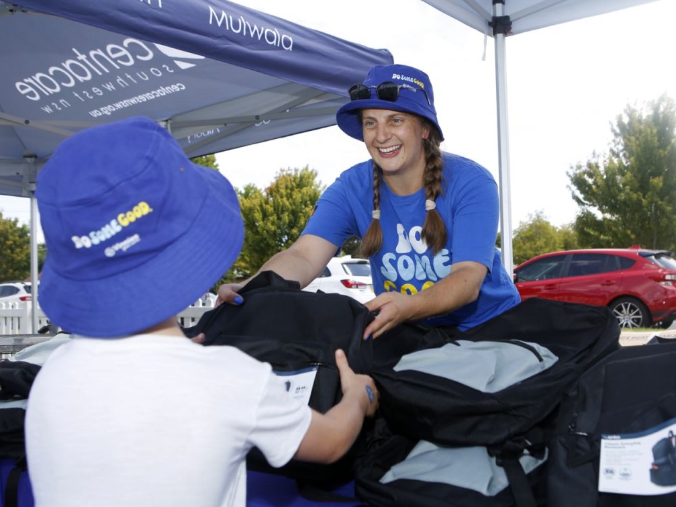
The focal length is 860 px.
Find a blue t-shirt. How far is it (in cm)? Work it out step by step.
Position in the image: (407, 228)
Endpoints: (325, 193), (518, 294)
Size in the image = √((518 - 325)² + (294 - 193)²) = 218 px
Physical size ≈ 47.8 cm
Depth = focal length · physical size / size in the image = 860 · 47.8 / 218 = 188.6 cm
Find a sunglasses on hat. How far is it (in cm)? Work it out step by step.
Position in the image: (381, 91)
Endpoints: (349, 91), (427, 92)
Size in the image = √((427 - 349)² + (92 - 91)²) = 78 px
Physical size ≈ 17.1 cm
Depth = focal length · physical size / size in the image = 860 · 17.1 / 78 = 188.5 cm
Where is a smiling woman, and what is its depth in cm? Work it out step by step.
Position in the image: (407, 215)
Endpoints: (366, 77), (441, 326)
Size in the image = √((441 - 366)² + (326 - 77)²) = 260 px
Physical size ≈ 57.3 cm
Depth = focal length · physical size / size in the image = 860 · 57.3 / 260 = 189.5 cm
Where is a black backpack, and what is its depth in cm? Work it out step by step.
Position in the image: (296, 350)
Endpoints: (264, 272), (349, 479)
Size in the image = √((349 - 264)² + (479 - 272)²) = 224 px
Physical size ≈ 40.1 cm
Depth = focal length · physical size / size in the image = 860 · 40.1 / 224 = 154.0 cm
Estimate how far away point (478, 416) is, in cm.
138.1
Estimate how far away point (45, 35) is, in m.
2.838
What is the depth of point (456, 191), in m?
1.859
